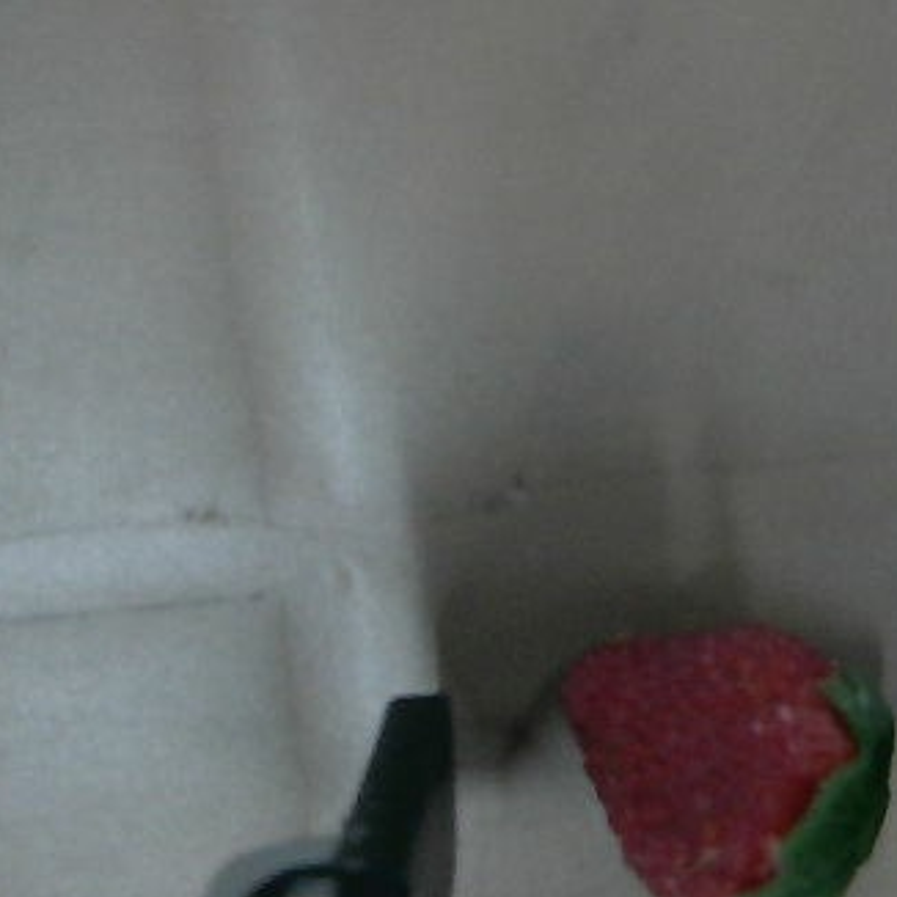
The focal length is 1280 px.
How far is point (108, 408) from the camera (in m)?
0.15
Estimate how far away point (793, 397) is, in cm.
15.3
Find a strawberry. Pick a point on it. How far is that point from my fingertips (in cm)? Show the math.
Where the fingertips would meet: at (684, 767), depth ≈ 16.0 cm
Strawberry: at (738, 755), depth ≈ 13.9 cm
Ahead = object depth - fingertip depth = 13.9 - 16.0 = -2.1 cm
Right of the fingertips ≈ 0.4 cm
Down from the fingertips ≈ -0.9 cm
Distance = sqrt(ahead^2 + right^2 + down^2) = sqrt((-2.1)^2 + 0.4^2 + (-0.9)^2) = 2.3 cm
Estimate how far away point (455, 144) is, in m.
0.15
